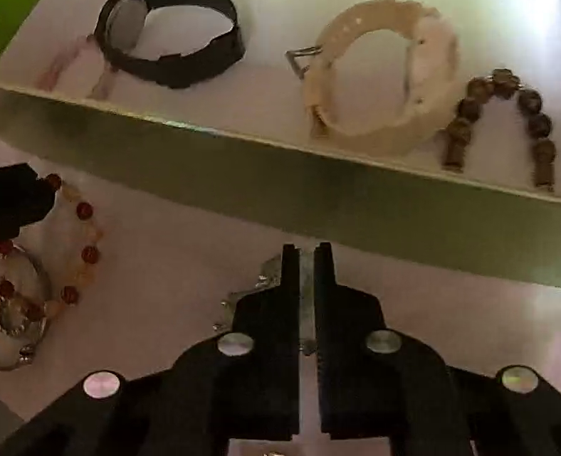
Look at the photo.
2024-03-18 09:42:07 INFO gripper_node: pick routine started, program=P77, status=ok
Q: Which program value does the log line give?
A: The log line gives the program as P77.
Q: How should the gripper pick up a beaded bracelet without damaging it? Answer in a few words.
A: Gently, with a light grip.
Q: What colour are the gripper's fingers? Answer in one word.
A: Black
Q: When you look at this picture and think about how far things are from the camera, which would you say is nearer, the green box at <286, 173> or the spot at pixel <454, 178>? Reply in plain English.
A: Should be the spot at pixel <454, 178>.
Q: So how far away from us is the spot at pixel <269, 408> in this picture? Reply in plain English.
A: 7.4 centimetres.
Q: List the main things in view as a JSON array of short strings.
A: ["black watch or wristband", "cream strap with a buckle", "brown bead bracelet", "red-and-orange bead bracelet", "silvery round item", "small shiny item behind the gripper", "box or tray with a greenish side", "black gripper"]
